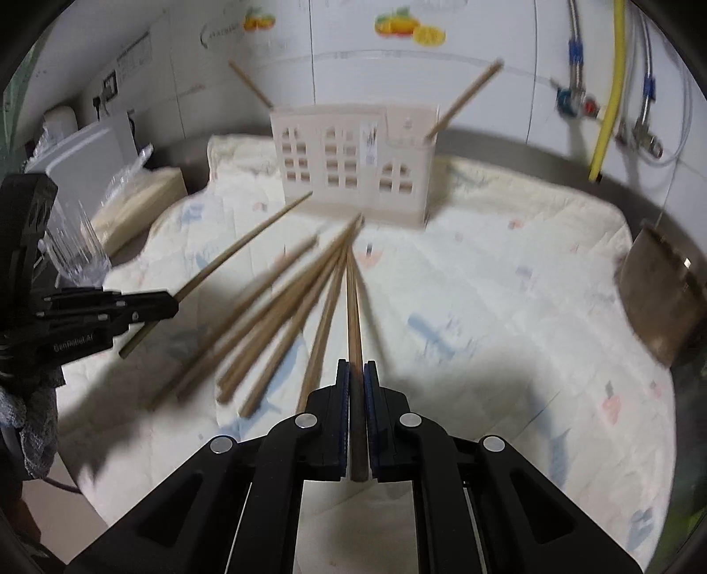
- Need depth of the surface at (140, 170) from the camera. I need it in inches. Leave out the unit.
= 14.6
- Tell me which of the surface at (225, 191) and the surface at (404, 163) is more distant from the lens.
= surface at (225, 191)
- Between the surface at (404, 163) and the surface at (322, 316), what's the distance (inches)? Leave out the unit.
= 7.0
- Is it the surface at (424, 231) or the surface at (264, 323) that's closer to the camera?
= surface at (264, 323)
